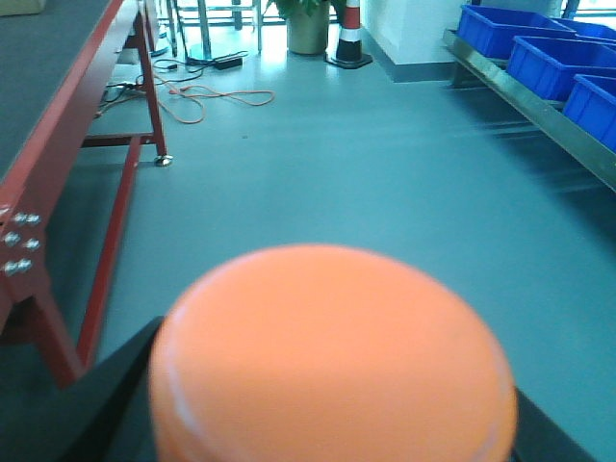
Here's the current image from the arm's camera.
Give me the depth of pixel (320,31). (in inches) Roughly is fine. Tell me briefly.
The distance from the camera to pixel (320,31) is 114 in.
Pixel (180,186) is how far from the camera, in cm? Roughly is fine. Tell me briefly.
Relative to the camera, pixel (180,186) sits at a depth of 192 cm.
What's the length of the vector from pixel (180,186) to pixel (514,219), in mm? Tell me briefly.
The segment joining pixel (180,186) and pixel (514,219) has a length of 1306 mm.
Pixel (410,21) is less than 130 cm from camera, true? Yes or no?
no
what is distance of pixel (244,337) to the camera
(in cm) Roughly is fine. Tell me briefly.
The camera is separated from pixel (244,337) by 8 cm.
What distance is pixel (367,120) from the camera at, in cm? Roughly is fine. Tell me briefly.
Measured from the camera, pixel (367,120) is 237 cm away.
